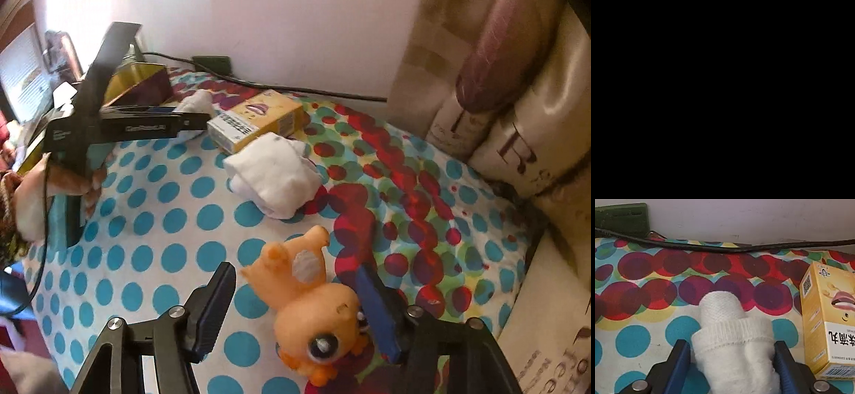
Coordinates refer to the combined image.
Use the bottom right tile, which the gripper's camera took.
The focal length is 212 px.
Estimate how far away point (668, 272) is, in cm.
16.4
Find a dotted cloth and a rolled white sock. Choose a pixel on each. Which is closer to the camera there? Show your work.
Dotted cloth: at (630, 340), depth: about 12.2 cm
Rolled white sock: at (733, 360), depth: about 9.1 cm
Compare the depths: 9.1 < 12.2
Answer: rolled white sock
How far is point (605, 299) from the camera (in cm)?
13.7
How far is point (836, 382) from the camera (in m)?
0.122
